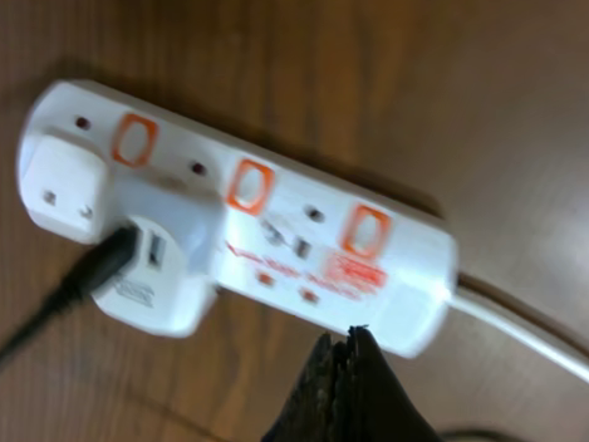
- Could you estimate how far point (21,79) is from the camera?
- 8.2 inches
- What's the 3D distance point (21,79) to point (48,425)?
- 9.4 inches
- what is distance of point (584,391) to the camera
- 8.0 inches
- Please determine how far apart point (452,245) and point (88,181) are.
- 6.4 inches
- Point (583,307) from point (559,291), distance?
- 0.6 inches
